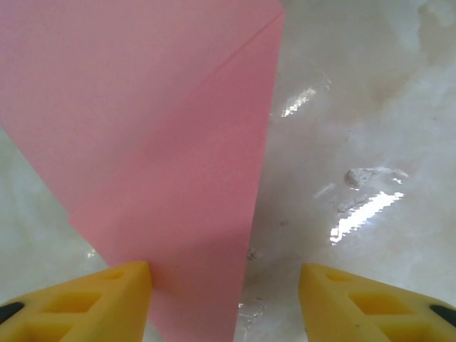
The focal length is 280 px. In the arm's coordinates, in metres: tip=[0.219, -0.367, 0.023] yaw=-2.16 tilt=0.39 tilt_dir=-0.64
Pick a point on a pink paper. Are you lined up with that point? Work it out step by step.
Pink paper: pixel (135, 101)
Going straight down, the gripper lands at: (225, 269)
Gap right in the image: about -0.032 m
Gap up in the image: about 0.059 m
Image right, in the arm's axes = (cos(yaw), sin(yaw)) = (cos(-2.16), sin(-2.16)) = (-0.556, -0.831)
Image up, in the arm's axes = (-sin(yaw), cos(yaw)) = (0.831, -0.556)
Move = gap right * image right + gap up * image up = -0.032 * (-0.556, -0.831) + 0.059 * (0.831, -0.556) = (0.067, -0.006) m
Target = tip + move = (0.219, -0.367) + (0.067, -0.006) = (0.286, -0.373) m
Distance to move = sqrt(0.067^2 + (-0.006)^2) = 0.067 m
Lined up (within 0.02 m)? 0.067 >= 0.02, so no
